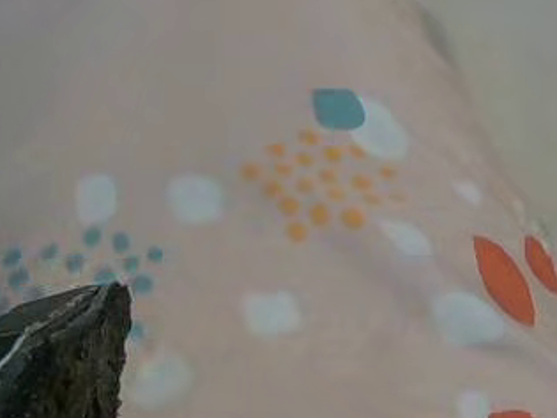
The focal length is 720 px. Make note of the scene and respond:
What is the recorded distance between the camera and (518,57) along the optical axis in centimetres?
57.6

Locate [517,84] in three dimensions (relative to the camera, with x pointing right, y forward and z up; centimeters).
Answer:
(18.4, 55.3, 9.6)

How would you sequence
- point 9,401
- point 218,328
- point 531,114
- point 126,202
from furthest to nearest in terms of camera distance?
1. point 531,114
2. point 126,202
3. point 218,328
4. point 9,401

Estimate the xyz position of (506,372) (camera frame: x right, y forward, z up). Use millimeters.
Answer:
(72, 225, -52)

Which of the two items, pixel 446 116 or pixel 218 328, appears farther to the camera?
pixel 446 116

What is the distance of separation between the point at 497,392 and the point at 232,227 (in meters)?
0.103

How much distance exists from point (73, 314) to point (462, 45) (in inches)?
21.53

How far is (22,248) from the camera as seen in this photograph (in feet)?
0.838

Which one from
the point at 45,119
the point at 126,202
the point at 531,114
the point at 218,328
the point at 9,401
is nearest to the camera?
the point at 9,401

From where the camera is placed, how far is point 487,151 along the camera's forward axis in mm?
307

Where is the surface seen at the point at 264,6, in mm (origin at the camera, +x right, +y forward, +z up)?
(-7, 355, 99)

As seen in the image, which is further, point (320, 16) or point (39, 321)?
point (320, 16)

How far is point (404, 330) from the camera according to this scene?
231 millimetres

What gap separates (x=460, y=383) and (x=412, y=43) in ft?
0.568

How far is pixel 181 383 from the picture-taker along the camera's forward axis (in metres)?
0.208

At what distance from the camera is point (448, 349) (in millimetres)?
227

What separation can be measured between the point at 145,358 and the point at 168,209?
0.062m

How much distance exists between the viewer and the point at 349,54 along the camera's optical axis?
320mm

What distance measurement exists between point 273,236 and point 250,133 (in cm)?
5.2

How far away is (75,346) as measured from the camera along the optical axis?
0.289 ft

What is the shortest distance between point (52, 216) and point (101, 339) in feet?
0.581

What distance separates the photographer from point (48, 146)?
0.962 ft

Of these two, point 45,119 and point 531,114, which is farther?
point 531,114
